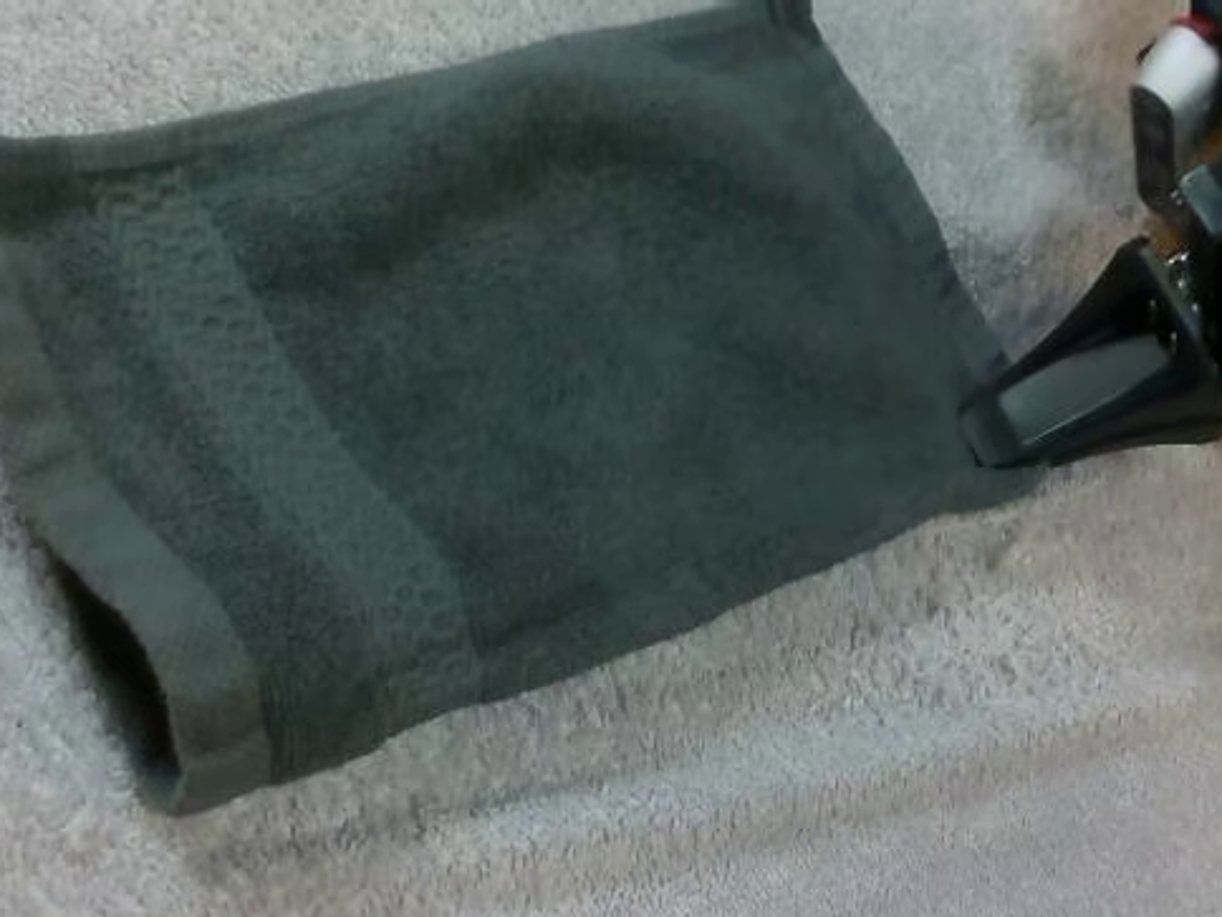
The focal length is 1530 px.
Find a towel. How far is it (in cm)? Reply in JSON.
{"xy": [470, 382], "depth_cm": 35.7}
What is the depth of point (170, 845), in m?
0.311
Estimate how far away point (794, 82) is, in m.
0.425
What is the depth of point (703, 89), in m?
0.402
